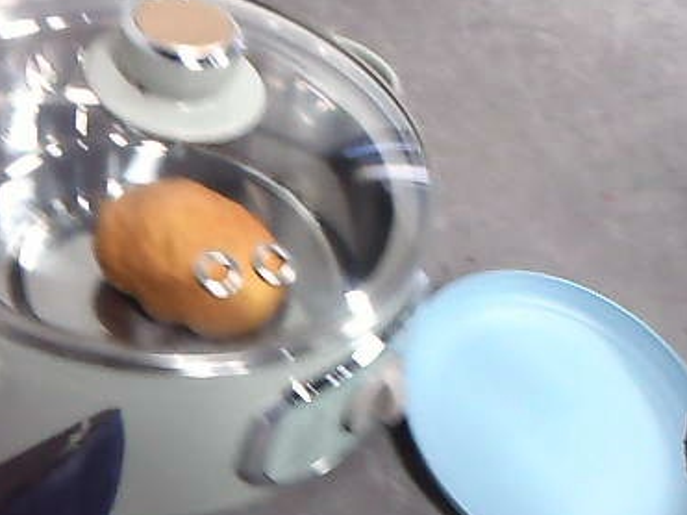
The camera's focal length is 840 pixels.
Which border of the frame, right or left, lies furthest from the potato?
right
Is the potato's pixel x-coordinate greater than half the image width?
no
